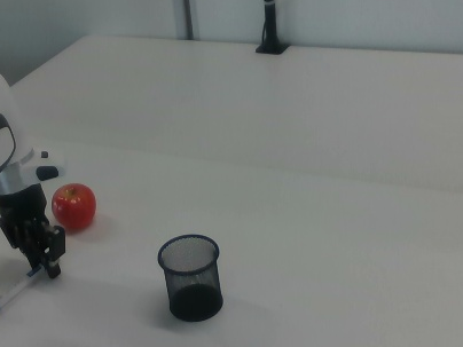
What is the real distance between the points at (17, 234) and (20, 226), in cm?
1.6
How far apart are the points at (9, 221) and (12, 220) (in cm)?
0.6
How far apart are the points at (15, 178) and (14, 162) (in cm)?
2.5
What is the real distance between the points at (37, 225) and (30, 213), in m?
0.024
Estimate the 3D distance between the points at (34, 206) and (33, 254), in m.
0.126
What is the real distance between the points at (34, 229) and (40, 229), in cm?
1.3
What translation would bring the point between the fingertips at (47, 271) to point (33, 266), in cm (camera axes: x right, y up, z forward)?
-2.4, 1.0, 0.1
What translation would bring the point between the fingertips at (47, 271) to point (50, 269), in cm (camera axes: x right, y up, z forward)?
1.1, 0.7, -3.0
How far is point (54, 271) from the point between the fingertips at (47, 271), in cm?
3.5
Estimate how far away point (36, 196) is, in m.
1.078
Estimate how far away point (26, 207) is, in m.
1.071
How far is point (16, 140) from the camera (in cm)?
102.4
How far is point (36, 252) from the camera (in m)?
1.174
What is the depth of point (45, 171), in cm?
104.7
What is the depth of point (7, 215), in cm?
107.6
